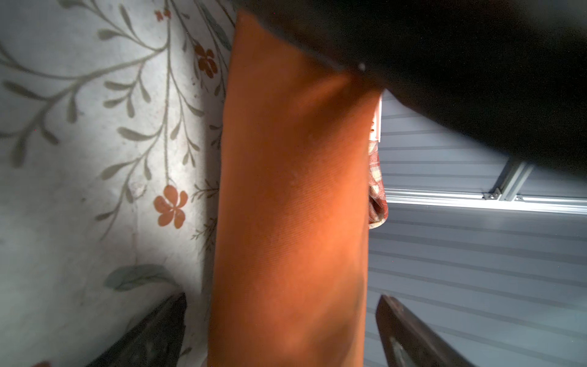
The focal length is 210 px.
How far does the camera sit from the point at (71, 297)? Roughly is fine.
Answer:
3 inches
Let me know the depth of the point at (128, 68). Roughly is fine.
Answer:
3 inches
What's the straight distance from the point at (71, 297) over to the point at (103, 350)? Roughly is fine.
Answer:
1 inch
